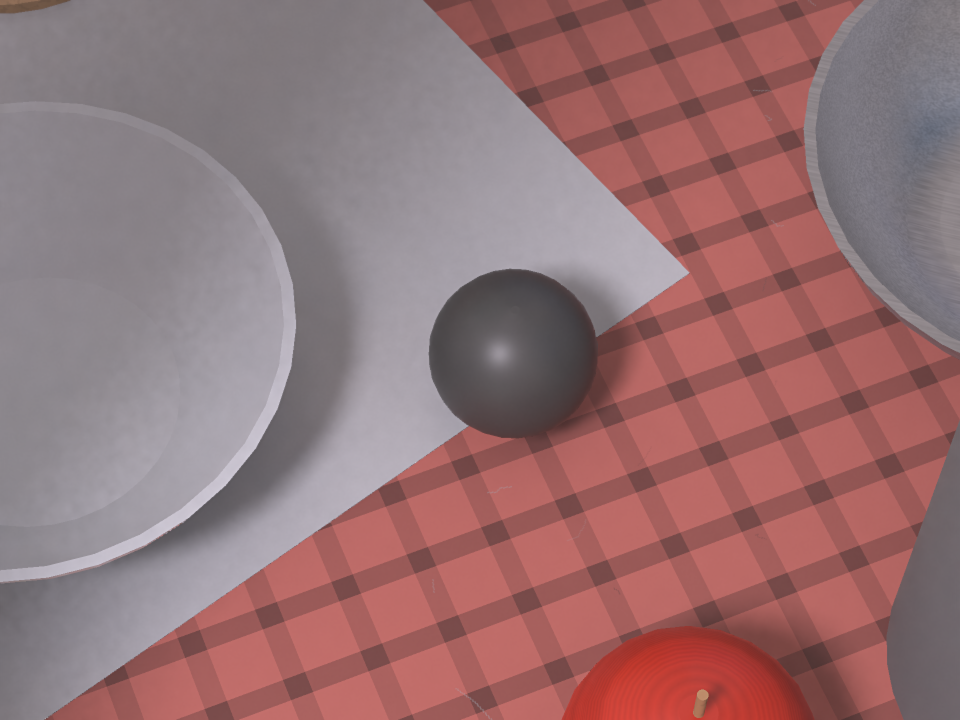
What is the distance between the camera and the spot at pixel (911, 488) in m? No need to be exact. Format: JSON
=> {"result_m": 0.65}
Is the ball near (513, 353) less than 0.3 m from the camera? Format: JSON
=> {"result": false}
Can you measure the spot at pixel (911, 488) to the ball near (513, 353) in m? No need to be exact. Format: JSON
=> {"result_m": 0.11}
Find the depth of the spot at pixel (556, 346). In m, please. No need to be exact. Format: JSON
=> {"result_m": 0.62}
